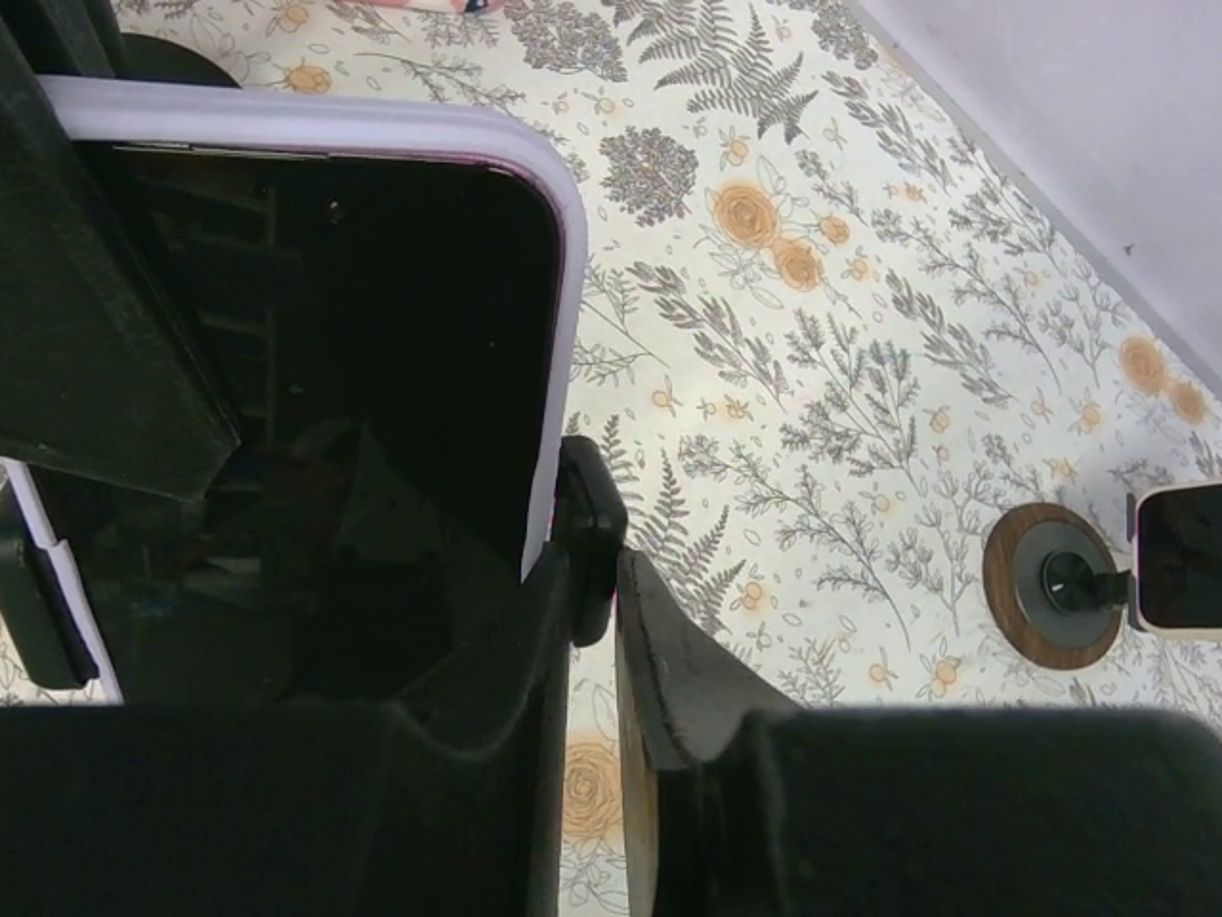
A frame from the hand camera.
(1) Range to the phone stand at 1051,577 (centimeters)? Write numbers in words.
Solution: forty-six centimetres
(2) width of the phone stand at 1051,577 (centimeters)? Write numbers in words.
Solution: nine centimetres
